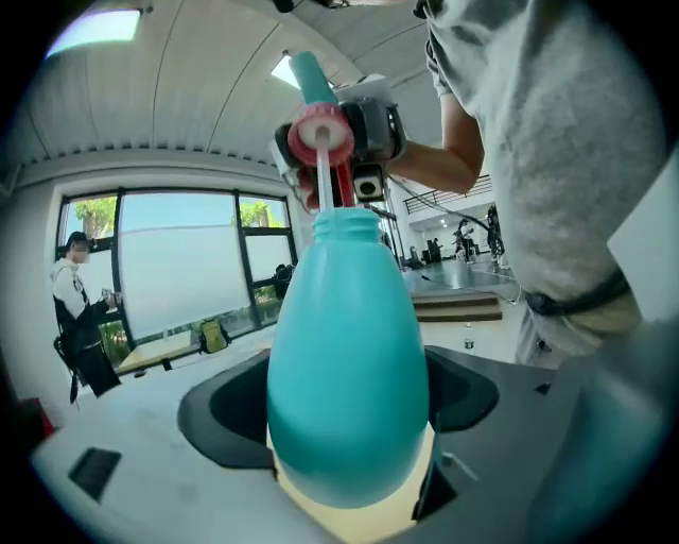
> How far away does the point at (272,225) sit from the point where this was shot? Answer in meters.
roughly 2.630 meters
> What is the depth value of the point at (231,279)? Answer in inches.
roughly 80.0 inches
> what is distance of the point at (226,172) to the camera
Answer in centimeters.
roughly 175.1 centimeters
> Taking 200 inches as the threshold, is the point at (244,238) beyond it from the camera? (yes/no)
no
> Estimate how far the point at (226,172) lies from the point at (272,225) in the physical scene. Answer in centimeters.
roughly 112.7 centimeters
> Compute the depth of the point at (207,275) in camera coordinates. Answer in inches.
roughly 70.0 inches
